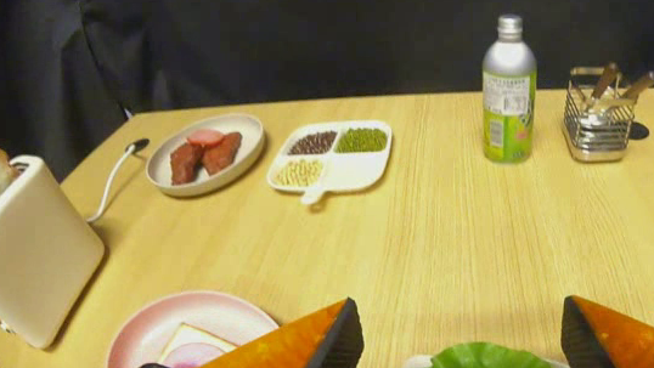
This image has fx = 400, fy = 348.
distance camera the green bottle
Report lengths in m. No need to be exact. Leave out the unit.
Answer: 0.37
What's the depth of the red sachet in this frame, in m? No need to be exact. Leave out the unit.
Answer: Red sachet not found.
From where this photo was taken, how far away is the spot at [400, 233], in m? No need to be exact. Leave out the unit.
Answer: 0.39
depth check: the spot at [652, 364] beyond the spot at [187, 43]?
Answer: No.
